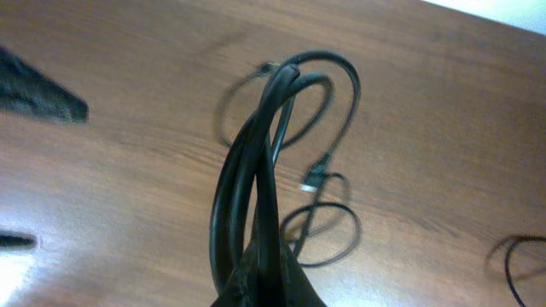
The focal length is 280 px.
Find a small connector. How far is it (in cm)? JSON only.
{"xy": [316, 176], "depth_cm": 45.7}
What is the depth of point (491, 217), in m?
0.463
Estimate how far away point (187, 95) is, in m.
0.471
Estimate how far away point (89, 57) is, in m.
0.473
